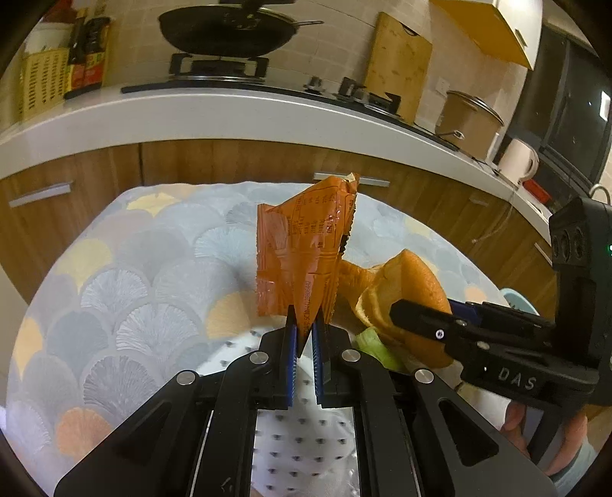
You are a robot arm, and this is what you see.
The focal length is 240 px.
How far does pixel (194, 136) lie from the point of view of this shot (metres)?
0.216 metres
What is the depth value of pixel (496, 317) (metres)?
0.124 metres
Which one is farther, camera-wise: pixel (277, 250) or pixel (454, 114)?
Pixel (454, 114)
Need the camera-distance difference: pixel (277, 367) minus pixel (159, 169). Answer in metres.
-0.156 metres
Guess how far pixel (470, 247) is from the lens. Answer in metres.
0.787 metres
